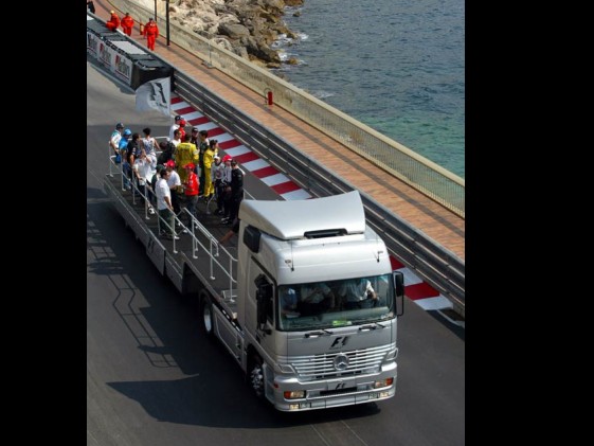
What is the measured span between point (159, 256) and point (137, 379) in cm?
335

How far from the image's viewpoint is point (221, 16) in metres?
70.4

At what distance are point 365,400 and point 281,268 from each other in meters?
2.07

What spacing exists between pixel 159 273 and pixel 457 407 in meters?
6.54

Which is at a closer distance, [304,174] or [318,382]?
[318,382]

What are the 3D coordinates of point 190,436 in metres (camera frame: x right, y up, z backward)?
(-1.35, -2.71, -14.61)

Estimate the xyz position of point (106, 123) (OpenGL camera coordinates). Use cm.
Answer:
(-501, 262, -3037)

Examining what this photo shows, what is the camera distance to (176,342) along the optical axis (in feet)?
57.0

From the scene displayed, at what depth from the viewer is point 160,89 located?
31.1 m

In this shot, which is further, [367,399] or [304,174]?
[304,174]

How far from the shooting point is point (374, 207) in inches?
838

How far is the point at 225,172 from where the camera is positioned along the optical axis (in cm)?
2033

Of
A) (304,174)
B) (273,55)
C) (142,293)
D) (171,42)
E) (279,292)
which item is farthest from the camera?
(273,55)

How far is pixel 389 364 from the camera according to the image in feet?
49.0

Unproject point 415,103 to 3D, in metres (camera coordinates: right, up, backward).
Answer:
(5.96, 6.01, -58.32)

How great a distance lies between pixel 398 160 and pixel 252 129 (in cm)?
454

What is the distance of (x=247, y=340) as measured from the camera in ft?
50.9

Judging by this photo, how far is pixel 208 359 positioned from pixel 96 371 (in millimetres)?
1611

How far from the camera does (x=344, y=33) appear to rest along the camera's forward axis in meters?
73.0

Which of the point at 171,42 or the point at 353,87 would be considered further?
the point at 353,87

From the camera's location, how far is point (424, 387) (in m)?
16.1

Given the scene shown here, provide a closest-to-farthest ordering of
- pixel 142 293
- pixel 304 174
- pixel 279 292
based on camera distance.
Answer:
pixel 279 292 < pixel 142 293 < pixel 304 174

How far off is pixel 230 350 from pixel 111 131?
14.2m
